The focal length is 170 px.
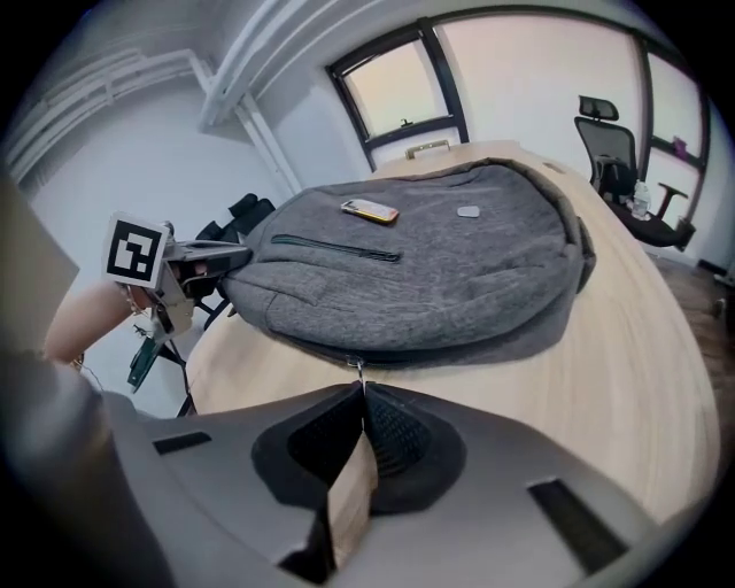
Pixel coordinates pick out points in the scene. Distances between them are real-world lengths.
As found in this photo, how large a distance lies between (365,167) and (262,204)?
1140 millimetres

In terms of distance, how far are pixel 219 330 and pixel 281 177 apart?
187.4 cm

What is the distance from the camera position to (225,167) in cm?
120.9

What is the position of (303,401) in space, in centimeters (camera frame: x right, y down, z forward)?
(-3.1, 5.1, 7.6)

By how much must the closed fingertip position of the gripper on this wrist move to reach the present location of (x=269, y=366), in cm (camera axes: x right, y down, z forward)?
(-10.1, 2.2, 6.3)

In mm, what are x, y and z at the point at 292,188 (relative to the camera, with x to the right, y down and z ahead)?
(-789, -1159, 1565)

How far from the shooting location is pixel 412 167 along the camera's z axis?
0.573m

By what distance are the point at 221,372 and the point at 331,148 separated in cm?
182.7

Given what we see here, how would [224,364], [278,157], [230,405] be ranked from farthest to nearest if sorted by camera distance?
1. [278,157]
2. [224,364]
3. [230,405]

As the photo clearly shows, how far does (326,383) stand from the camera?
0.135m

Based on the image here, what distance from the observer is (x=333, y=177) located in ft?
4.947

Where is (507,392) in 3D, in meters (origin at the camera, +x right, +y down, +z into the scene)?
(0.086, 0.058, 0.082)

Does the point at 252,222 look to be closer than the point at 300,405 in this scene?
No

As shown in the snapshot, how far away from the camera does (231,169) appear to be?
1.263 metres

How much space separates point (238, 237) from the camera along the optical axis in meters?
1.293

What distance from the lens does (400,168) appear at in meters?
0.631

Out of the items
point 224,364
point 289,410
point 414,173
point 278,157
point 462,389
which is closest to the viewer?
point 289,410

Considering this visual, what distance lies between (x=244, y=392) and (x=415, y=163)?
0.887 metres

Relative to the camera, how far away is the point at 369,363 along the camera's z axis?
0.465 feet

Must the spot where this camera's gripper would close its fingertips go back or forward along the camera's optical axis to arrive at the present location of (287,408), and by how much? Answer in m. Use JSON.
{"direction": "back", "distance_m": 0.039}

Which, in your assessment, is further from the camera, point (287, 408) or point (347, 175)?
point (347, 175)

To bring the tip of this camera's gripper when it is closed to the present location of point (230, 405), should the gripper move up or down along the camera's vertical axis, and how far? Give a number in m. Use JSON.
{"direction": "down", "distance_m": 0.071}

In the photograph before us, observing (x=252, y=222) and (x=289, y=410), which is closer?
(x=289, y=410)

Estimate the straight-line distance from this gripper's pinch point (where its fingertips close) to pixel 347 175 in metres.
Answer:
1.832

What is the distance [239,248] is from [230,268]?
0.032 meters

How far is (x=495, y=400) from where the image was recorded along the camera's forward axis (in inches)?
3.25
